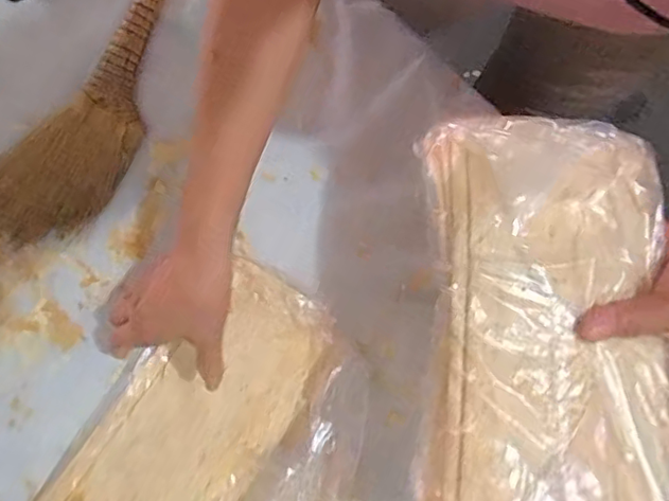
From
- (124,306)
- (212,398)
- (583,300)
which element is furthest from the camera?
(212,398)

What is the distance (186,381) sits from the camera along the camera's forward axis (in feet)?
1.888

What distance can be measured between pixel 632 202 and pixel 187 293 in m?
0.316

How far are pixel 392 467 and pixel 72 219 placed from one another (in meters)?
0.390

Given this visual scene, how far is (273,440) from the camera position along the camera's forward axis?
0.566 m

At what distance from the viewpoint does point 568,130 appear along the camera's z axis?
16.50 inches

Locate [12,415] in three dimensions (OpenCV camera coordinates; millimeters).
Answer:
(-302, 151, 563)

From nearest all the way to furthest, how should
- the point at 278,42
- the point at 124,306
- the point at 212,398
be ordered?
1. the point at 278,42
2. the point at 124,306
3. the point at 212,398

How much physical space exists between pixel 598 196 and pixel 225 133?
0.260 meters

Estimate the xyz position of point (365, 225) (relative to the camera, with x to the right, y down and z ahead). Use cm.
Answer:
(2.9, -3.0, 63.6)

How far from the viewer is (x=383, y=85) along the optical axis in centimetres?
63.8

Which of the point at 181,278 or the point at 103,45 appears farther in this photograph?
the point at 103,45

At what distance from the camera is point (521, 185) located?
411mm

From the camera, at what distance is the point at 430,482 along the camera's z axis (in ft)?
1.362

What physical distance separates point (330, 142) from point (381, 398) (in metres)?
0.260

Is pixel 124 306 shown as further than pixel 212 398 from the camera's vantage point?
No

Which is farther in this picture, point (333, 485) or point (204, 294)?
point (333, 485)

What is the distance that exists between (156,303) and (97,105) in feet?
0.802

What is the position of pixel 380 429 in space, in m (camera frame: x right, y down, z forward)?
(0.040, 0.167, 0.619)

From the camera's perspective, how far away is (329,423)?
0.529 m

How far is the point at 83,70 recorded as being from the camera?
58.8 cm

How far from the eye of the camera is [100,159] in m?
0.580

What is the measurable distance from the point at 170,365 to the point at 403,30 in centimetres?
42.3
